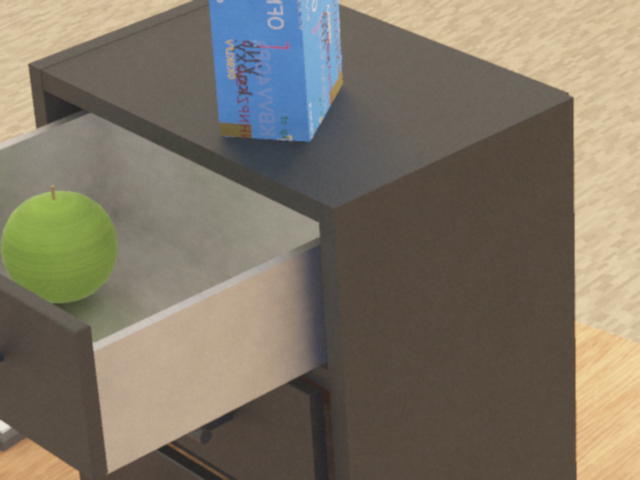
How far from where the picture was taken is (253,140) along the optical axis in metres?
1.643

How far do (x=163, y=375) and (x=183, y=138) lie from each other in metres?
0.196

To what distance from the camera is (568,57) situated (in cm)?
494.0

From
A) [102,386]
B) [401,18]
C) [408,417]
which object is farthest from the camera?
[401,18]

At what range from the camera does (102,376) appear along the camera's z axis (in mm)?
1497

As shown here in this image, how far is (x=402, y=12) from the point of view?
5191mm

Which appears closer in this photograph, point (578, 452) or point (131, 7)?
point (578, 452)

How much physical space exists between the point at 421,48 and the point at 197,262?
224mm

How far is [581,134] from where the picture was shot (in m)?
4.628

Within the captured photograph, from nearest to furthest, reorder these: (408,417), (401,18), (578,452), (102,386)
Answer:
(102,386), (408,417), (578,452), (401,18)

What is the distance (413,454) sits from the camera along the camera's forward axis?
1.684 m

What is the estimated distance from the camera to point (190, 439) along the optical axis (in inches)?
69.63

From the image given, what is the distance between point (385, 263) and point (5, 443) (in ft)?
2.565

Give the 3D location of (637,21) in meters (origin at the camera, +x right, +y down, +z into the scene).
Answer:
(0.662, -0.456, 5.079)

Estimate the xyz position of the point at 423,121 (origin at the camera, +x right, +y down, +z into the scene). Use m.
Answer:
(0.070, -0.080, 1.654)

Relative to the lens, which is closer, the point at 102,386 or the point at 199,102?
the point at 102,386

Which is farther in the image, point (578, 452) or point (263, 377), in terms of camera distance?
point (578, 452)

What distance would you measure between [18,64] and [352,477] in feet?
11.542

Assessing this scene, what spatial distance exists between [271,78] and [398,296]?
168 mm

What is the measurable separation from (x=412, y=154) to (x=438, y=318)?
0.120 meters

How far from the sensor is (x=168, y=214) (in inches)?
69.66

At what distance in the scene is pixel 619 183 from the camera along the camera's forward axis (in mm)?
4443

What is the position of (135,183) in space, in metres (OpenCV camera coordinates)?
(-0.135, -0.041, 1.789)
